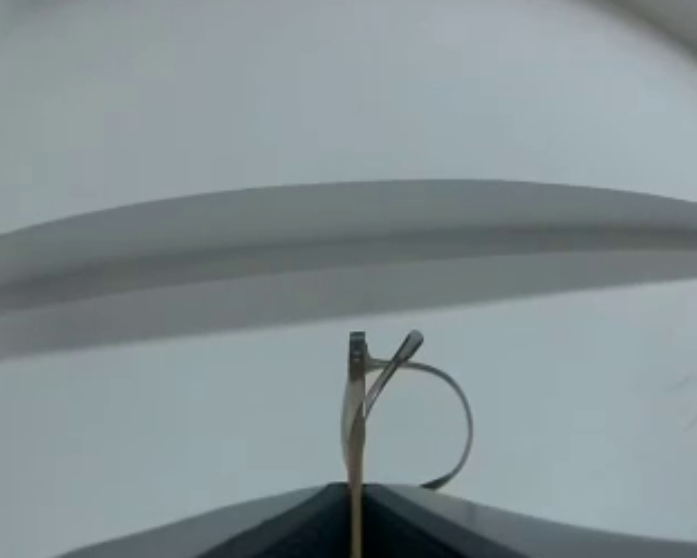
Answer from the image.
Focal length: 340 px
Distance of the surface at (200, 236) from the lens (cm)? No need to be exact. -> ~55 centimeters
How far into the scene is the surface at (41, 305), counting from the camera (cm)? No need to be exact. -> ~52 centimeters
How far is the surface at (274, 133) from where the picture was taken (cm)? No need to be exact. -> ~52 centimeters
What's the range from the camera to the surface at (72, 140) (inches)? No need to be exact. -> ~19 inches
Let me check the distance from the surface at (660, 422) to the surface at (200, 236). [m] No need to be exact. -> ~1.04 meters
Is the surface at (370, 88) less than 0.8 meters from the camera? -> yes
